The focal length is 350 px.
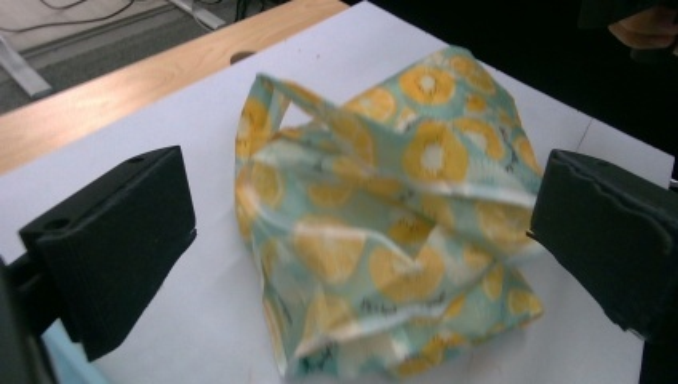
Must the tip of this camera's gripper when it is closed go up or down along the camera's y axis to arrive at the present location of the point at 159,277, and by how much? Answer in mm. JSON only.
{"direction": "down", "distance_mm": 23}

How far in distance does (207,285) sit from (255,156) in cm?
10.5

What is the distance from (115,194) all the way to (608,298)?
3.83 inches

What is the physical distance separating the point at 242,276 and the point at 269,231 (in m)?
0.063

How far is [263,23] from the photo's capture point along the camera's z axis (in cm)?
53.8

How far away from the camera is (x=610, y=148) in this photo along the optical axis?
434 mm

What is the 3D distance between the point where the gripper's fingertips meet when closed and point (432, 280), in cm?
11.6

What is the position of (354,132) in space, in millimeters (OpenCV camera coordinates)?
(10, -38, 219)

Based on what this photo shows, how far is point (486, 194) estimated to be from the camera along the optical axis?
0.207 m

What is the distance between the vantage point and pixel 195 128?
0.349m

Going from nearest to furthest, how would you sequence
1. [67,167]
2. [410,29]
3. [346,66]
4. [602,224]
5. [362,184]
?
[602,224], [362,184], [67,167], [346,66], [410,29]

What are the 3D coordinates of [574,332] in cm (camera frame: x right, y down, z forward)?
(19.4, 11.5, 28.4)

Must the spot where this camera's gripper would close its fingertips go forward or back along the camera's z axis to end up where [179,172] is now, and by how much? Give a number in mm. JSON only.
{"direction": "back", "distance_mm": 28}

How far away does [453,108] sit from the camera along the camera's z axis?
27.2 cm

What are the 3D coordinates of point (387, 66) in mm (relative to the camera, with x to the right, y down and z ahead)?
(68, -174, 480)

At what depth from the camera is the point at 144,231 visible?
69mm

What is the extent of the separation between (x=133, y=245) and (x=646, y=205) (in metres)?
0.094

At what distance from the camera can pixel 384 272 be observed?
0.646 feet

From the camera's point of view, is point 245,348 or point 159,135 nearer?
point 245,348

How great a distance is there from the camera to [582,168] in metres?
0.073

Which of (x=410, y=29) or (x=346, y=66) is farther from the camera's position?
(x=410, y=29)

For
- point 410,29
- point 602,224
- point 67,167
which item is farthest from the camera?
point 410,29

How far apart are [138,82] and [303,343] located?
372 mm

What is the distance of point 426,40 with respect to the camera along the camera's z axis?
54.1cm

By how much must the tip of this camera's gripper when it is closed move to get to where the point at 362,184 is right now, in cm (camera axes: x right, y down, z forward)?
(1.1, 0.0, 12.5)

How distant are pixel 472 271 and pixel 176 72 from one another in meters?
0.412

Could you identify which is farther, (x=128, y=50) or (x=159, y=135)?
(x=128, y=50)
